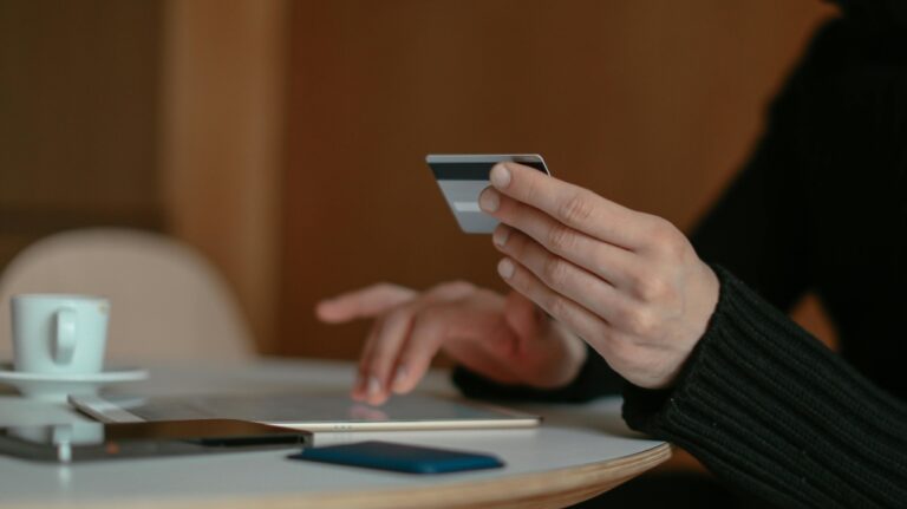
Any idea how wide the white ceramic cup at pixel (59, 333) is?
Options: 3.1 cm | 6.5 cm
6.5 cm
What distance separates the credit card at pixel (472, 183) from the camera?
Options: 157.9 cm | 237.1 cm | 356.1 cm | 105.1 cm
105.1 cm
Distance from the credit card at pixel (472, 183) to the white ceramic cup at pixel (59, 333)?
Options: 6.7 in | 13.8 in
13.8 in
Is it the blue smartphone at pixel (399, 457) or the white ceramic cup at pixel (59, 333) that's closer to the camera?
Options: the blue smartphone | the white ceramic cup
the blue smartphone
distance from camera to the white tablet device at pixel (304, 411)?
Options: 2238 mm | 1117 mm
1117 mm
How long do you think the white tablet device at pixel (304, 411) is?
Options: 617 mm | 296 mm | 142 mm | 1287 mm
296 mm
